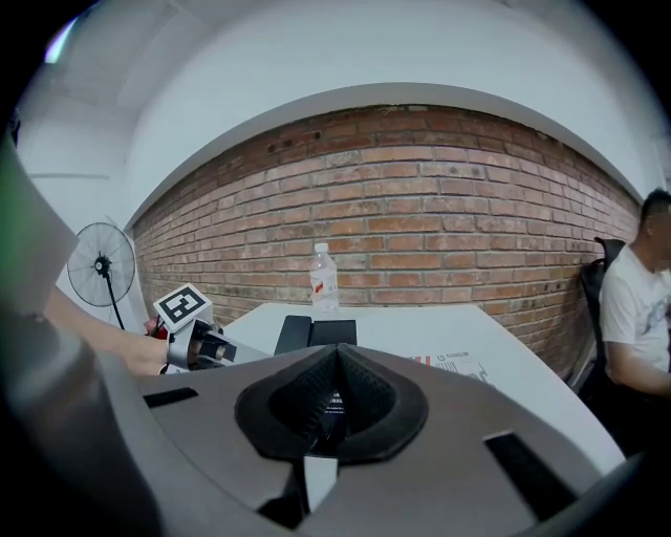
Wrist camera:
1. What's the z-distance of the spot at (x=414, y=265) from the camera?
0.482m.
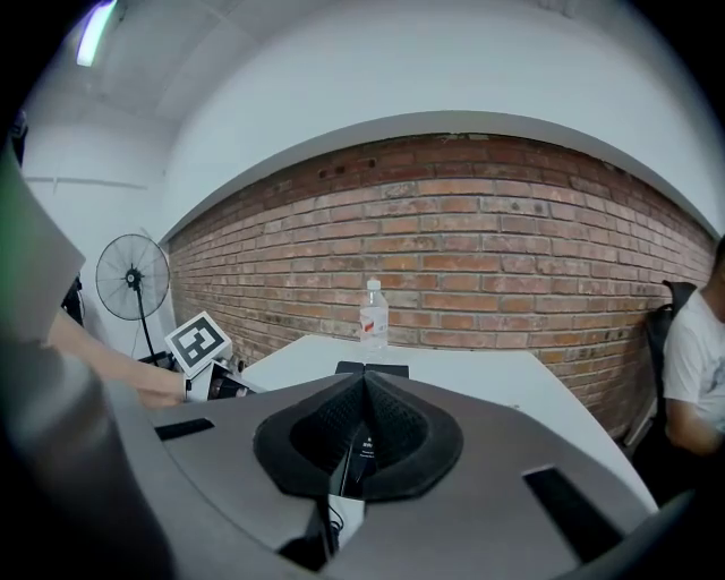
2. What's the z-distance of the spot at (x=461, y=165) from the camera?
0.428m.
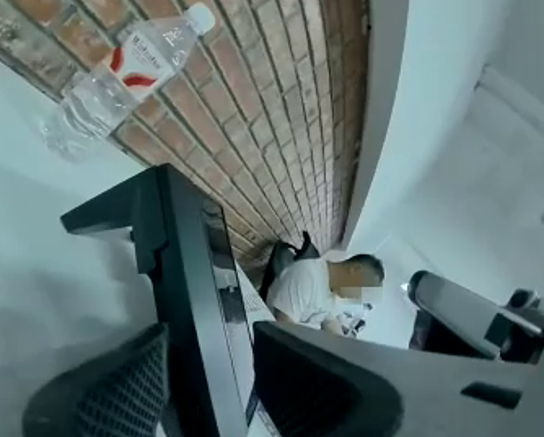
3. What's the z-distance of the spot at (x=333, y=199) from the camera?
1.565m.
